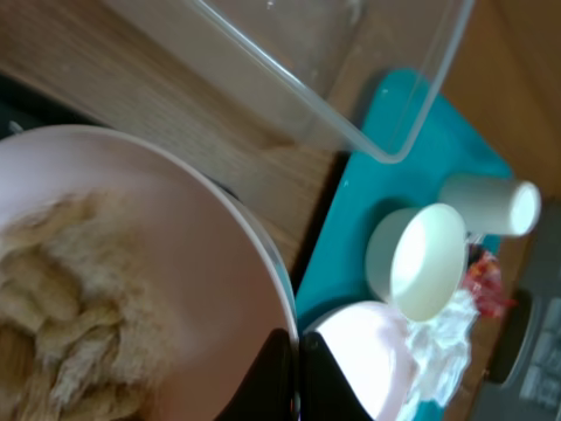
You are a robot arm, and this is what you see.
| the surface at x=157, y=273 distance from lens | 14.2 centimeters. |
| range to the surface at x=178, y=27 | 25.2 centimeters. |
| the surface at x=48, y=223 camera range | 12.9 centimeters. |
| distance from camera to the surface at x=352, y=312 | 36.0 centimeters. |
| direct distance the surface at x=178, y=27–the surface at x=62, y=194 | 17.1 centimeters. |
